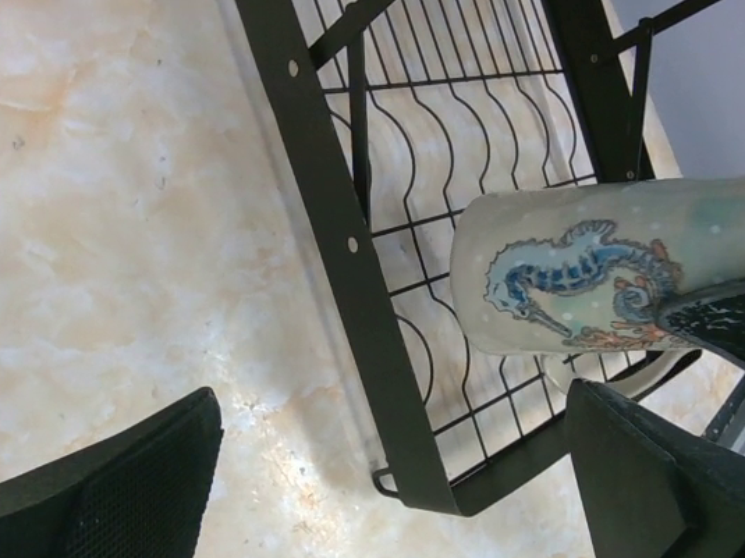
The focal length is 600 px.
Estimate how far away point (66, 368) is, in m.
0.28
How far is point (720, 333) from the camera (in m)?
0.24
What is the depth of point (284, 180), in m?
0.36
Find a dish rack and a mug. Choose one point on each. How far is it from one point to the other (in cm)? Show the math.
Dish rack: pixel (450, 98), depth ≈ 44.8 cm
Mug: pixel (574, 256), depth ≈ 27.0 cm
Gap across the image ≈ 14.3 cm
Depth gap = 44.8 − 27.0 = 17.8 cm
Total distance = √(gap across the image² + depth gap²) = √(14.3² + 17.8²) = 22.8 cm
